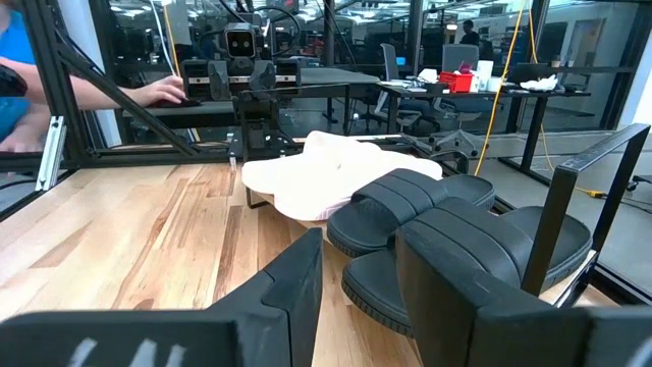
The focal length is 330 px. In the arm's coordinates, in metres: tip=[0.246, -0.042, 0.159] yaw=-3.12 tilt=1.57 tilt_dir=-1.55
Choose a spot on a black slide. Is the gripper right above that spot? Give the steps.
Black slide: at (405, 193)
Spot straight below the gripper: below the picture
Offset right in the picture ≈ 0.068 m
Offset up in the picture ≈ 0.228 m
Picture right, in the arm's axes = (cos(yaw), sin(yaw)) = (cos(-3.12), sin(-3.12)) = (-1.000, -0.022)
Picture up, in the arm's axes = (-sin(yaw), cos(yaw)) = (0.022, -1.000)
Move = offset right * picture right + offset up * picture up = 0.068 * (-1.000, -0.022) + 0.228 * (0.022, -1.000) = (-0.063, -0.229) m
Target = tip + move = (0.246, -0.042) + (-0.063, -0.229) = (0.183, -0.271) m
Distance to move = sqrt((-0.063)^2 + (-0.229)^2) = 0.238 m
Lined up (within 0.02 m)? 0.238 >= 0.02, so no
